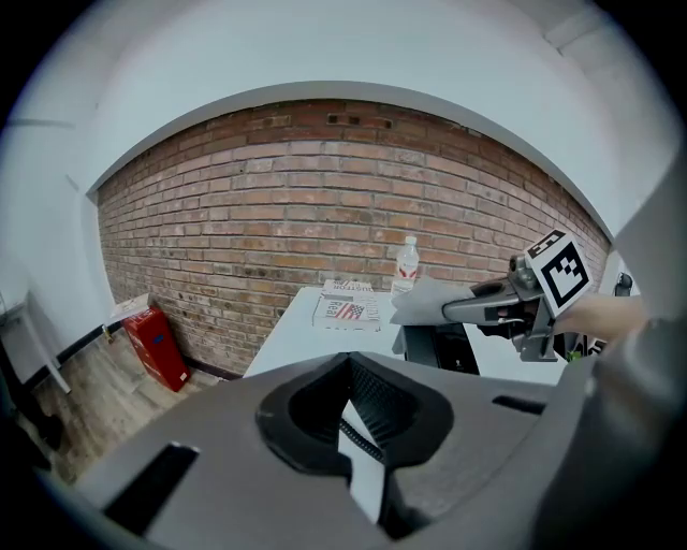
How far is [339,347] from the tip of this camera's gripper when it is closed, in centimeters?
24.4

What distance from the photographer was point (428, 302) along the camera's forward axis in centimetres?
22.5

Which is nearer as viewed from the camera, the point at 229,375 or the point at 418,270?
the point at 418,270

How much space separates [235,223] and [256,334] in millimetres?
522

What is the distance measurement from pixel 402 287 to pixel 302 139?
620mm

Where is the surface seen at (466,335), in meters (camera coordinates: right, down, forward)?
(0.211, 0.108, 0.234)

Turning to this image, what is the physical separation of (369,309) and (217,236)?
676 millimetres

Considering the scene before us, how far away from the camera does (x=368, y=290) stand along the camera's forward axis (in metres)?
0.543

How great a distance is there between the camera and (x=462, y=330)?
0.243 metres

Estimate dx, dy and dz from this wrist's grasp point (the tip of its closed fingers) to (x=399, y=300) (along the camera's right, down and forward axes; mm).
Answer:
(79, -11, 139)

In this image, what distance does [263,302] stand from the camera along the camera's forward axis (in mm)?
657

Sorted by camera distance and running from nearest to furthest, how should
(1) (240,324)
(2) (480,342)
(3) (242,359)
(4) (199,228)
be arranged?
1. (2) (480,342)
2. (4) (199,228)
3. (1) (240,324)
4. (3) (242,359)

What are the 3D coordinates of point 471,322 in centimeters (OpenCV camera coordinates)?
(16.9, 6.5, 18.0)

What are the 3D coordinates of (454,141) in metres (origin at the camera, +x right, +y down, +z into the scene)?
(0.420, -0.511, 0.447)

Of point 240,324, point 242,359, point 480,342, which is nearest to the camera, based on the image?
point 480,342

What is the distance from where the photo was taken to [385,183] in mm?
512

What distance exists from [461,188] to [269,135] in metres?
0.748

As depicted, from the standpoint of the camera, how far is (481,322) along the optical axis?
16.9 cm

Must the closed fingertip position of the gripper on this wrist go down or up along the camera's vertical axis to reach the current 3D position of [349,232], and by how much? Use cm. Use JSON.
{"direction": "up", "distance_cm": 20.1}

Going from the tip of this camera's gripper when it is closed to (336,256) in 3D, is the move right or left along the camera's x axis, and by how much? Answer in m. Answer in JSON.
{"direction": "left", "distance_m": 0.040}

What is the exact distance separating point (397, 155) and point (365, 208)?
23.0 centimetres

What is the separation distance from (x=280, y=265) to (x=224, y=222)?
11.91 inches

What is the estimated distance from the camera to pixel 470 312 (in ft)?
0.583

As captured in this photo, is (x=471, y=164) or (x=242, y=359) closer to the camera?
(x=471, y=164)

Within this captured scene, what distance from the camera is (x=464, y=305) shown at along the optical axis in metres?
0.185

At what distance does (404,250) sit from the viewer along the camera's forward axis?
474mm

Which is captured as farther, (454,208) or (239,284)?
(239,284)
